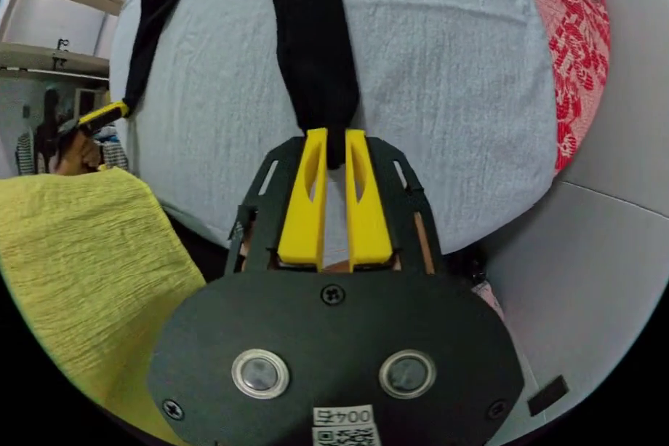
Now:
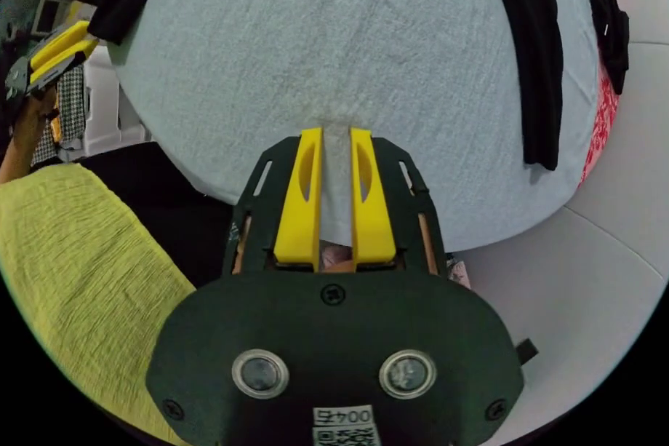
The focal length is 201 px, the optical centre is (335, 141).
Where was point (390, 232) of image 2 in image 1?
moved
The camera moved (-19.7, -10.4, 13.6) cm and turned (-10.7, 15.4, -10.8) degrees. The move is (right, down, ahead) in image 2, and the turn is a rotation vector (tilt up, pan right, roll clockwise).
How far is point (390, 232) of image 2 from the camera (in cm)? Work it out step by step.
In image 1: it moved, so can't triangulate
Depth by eye ≈ 6.6 cm
